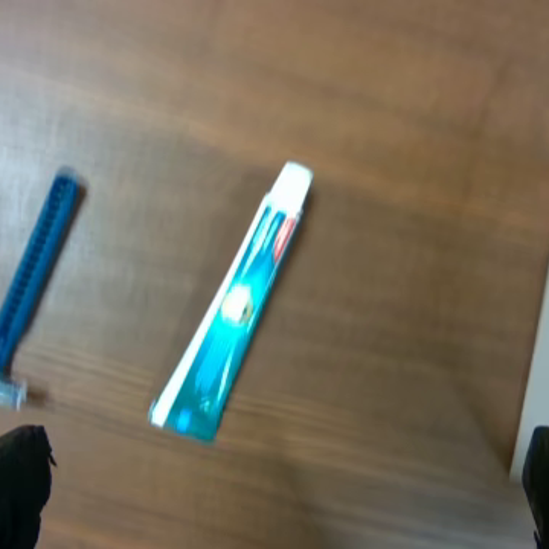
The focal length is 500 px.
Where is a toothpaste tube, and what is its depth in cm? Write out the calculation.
Location: (186, 409)
Edge pixels: (179, 431), (282, 169)
Size in the image = √((282 - 179)² + (431 - 169)²) = 282 px
Real size ≈ 14.2 cm
Distance from the camera = focal length · real size / size in the image = 500 · 14.2 / 282 = 25.2 cm
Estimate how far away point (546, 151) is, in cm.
29.4
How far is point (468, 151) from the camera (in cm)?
28.6
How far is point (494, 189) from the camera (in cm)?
28.7
